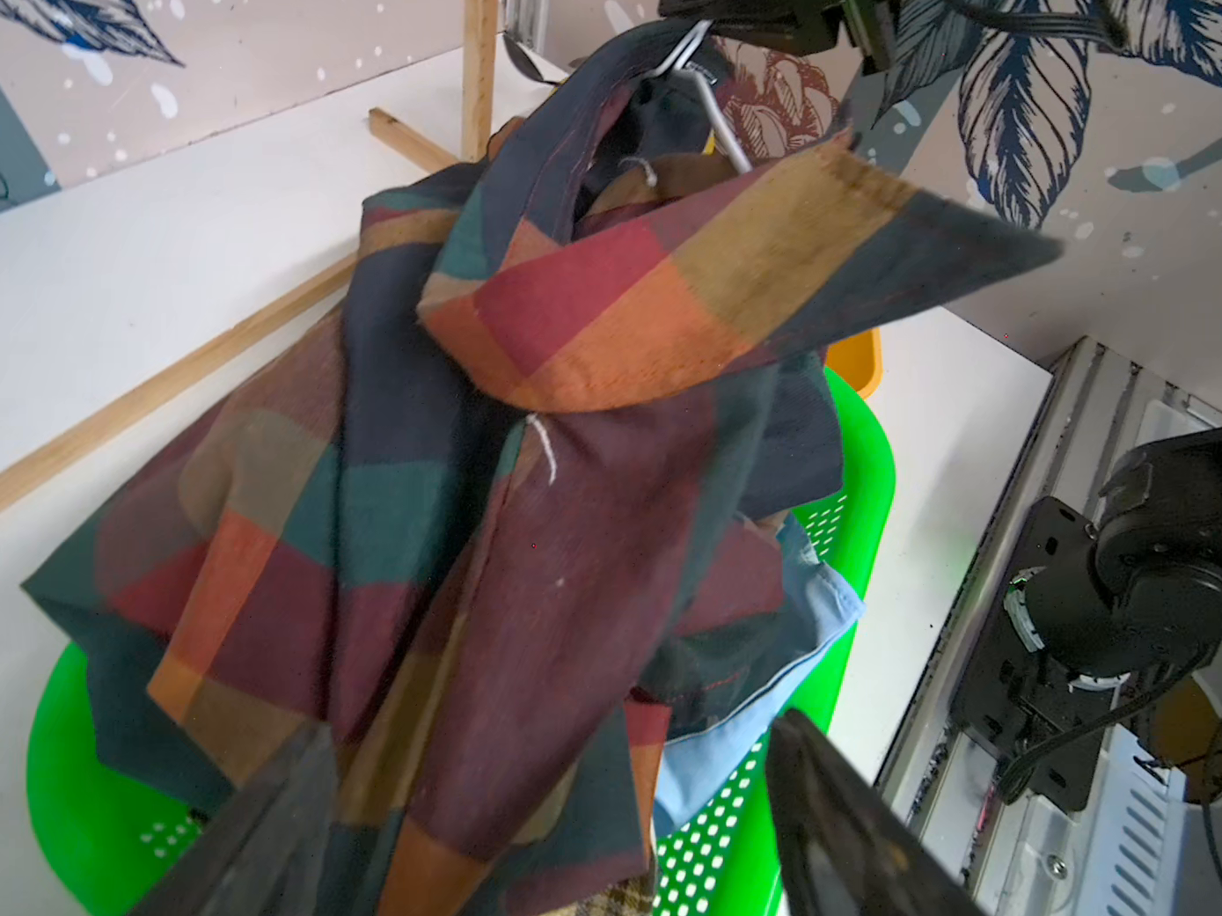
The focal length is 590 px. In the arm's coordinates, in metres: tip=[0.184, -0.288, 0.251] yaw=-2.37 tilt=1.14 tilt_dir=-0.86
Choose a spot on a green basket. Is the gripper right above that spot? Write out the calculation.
Green basket: at (113, 831)
Spot straight below the gripper: (511, 788)
Gap right in the image ≈ -0.127 m
Gap up in the image ≈ 0.000 m
Image right, in the arm's axes = (cos(yaw), sin(yaw)) = (cos(-2.37), sin(-2.37)) = (-0.717, -0.697)
Image up, in the arm's axes = (-sin(yaw), cos(yaw)) = (0.697, -0.717)
Move = gap right · image right + gap up · image up = -0.127 · (-0.717, -0.697) + 0.000 · (0.697, -0.717) = (0.091, 0.089) m
New position = tip + move = (0.184, -0.288) + (0.091, 0.089) = (0.275, -0.199) m
Length of the move = √(0.091² + 0.089²) = 0.127 m
Lined up (within 0.02 m)? 0.127 ≥ 0.02, so no
